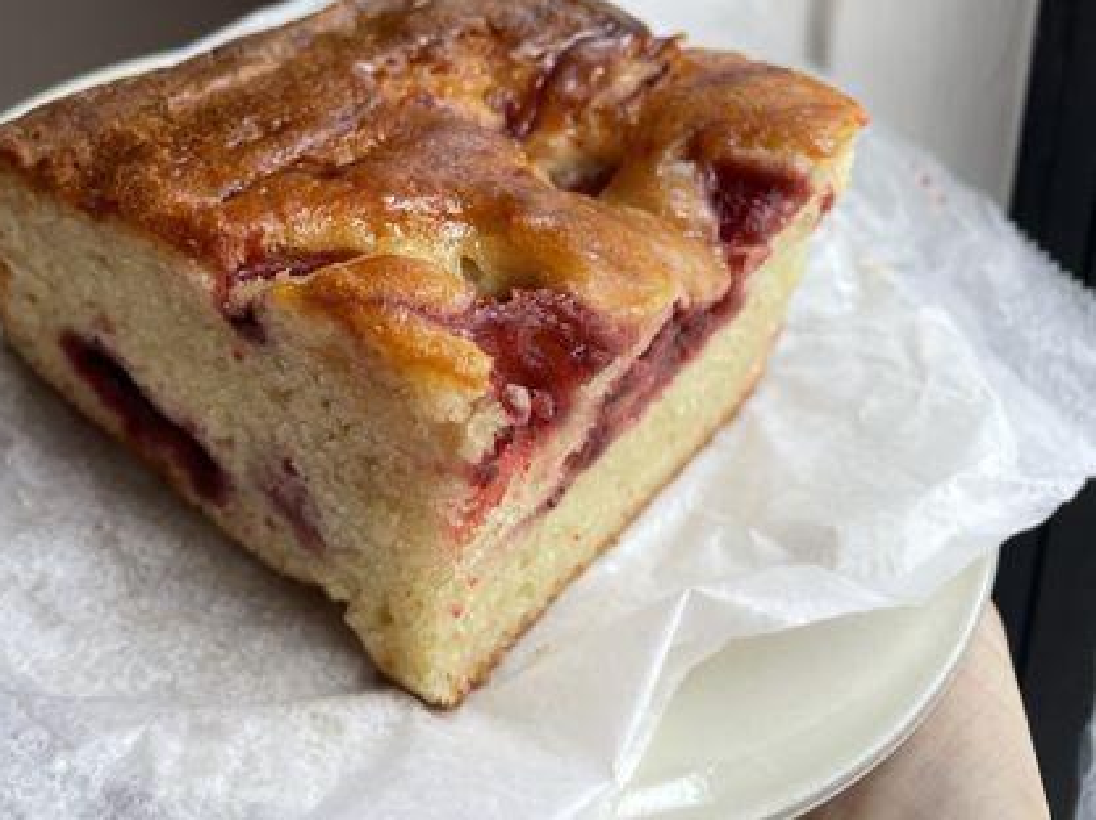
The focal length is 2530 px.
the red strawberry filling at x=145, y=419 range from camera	30 cm
